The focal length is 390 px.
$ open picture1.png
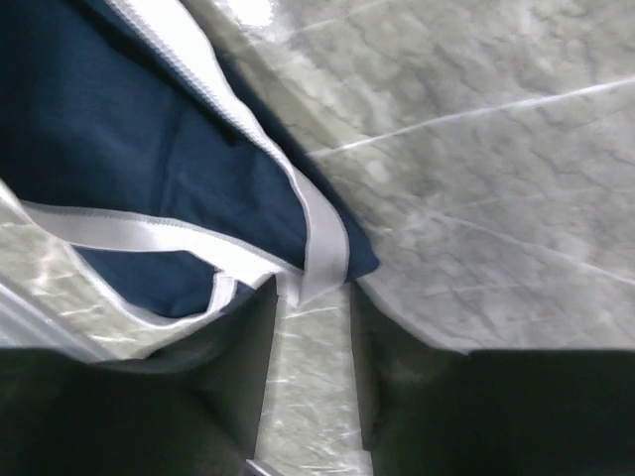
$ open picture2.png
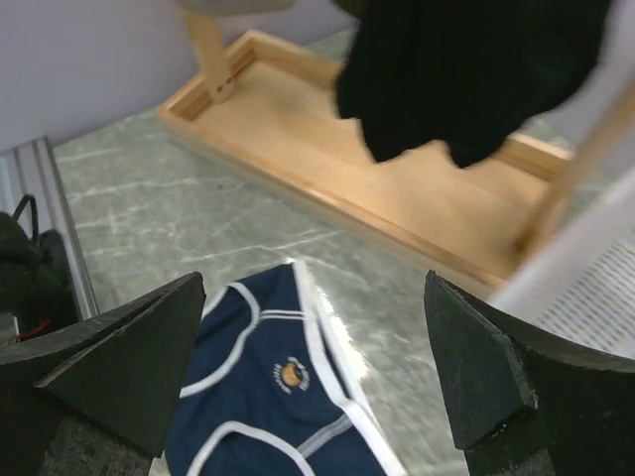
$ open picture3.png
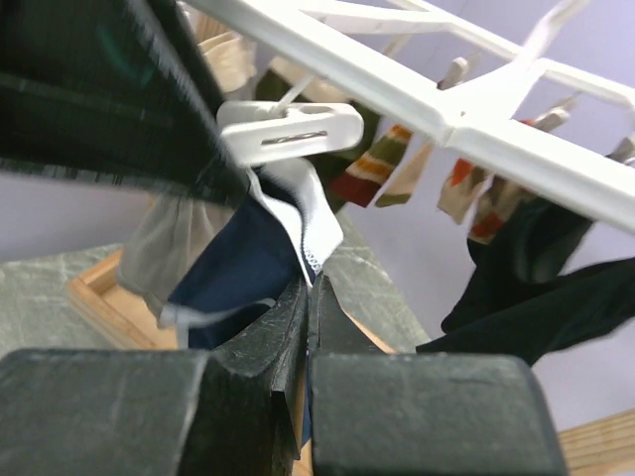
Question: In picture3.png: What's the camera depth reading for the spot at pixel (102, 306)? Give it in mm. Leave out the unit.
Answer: 460

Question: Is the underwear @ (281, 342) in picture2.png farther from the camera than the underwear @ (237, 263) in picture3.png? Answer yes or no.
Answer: yes

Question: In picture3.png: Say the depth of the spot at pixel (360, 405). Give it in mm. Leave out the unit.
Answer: 31

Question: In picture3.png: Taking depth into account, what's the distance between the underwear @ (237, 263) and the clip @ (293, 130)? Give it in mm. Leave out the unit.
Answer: 54

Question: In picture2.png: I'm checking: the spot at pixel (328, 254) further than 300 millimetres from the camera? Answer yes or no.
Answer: yes

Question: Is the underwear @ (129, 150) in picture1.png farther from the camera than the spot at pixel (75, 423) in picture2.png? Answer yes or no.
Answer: yes

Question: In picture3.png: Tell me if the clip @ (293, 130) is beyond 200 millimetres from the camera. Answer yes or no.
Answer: no

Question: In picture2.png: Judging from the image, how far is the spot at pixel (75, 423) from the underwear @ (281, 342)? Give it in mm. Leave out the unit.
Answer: 385

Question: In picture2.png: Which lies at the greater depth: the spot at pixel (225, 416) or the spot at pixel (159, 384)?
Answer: spot at pixel (225, 416)

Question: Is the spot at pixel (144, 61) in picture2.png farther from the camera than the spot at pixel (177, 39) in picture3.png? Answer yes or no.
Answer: yes

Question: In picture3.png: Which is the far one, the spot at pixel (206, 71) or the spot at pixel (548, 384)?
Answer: spot at pixel (548, 384)

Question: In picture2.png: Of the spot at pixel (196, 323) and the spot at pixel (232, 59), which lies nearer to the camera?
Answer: spot at pixel (196, 323)

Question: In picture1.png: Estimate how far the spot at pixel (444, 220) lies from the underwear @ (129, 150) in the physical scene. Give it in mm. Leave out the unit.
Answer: 115

